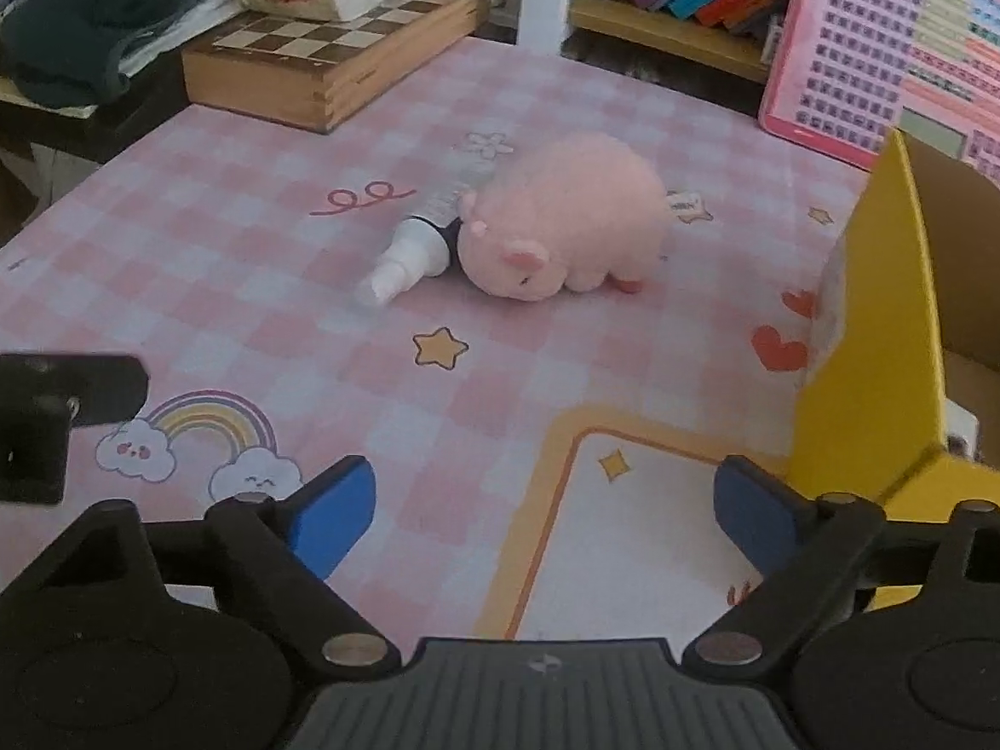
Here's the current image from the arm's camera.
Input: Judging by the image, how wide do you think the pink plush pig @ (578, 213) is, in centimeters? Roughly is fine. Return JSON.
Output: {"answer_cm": 10}
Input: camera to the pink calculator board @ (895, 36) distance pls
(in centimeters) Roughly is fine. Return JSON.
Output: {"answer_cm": 46}
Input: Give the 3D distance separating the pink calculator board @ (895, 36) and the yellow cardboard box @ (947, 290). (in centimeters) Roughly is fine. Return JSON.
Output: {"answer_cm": 28}
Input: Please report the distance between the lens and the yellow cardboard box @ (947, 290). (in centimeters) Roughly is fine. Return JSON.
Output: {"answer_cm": 32}
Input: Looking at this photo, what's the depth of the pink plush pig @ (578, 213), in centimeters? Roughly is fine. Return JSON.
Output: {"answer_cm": 29}
